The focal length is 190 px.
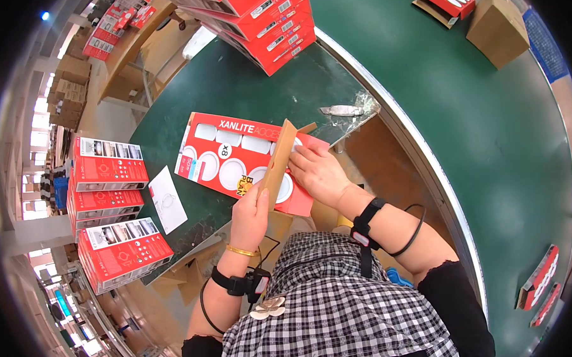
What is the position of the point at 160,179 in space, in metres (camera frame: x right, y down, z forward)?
(-0.447, 0.001, 0.588)

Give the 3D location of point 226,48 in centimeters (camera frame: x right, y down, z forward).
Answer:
(-21.0, -44.9, 53.7)

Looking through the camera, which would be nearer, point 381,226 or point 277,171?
point 381,226

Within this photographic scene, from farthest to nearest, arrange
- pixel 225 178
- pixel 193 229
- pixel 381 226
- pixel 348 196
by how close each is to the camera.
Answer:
pixel 193 229, pixel 225 178, pixel 348 196, pixel 381 226

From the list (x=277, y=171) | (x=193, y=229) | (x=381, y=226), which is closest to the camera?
(x=381, y=226)

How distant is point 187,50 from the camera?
2.827 feet

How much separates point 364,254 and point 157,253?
62.7cm

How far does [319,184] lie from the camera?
1.128 feet

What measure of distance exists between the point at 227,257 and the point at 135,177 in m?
0.533

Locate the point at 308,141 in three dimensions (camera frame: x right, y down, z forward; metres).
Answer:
(0.049, -0.080, 0.409)

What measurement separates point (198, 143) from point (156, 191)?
30.6 cm

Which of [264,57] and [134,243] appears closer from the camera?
[264,57]

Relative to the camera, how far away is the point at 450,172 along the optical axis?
407mm

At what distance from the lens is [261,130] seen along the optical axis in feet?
1.393

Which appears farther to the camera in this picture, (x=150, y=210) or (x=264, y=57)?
(x=150, y=210)

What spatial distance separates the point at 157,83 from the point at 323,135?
2.142 metres

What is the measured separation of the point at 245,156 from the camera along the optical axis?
0.440 m

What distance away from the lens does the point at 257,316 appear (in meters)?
0.194

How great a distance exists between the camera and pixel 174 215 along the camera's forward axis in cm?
56.8

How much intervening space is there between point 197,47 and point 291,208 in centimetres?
106.0

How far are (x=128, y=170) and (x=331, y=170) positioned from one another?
2.232 ft

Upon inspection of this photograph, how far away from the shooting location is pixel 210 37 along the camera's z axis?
2.659ft

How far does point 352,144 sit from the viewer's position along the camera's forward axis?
3.837 ft
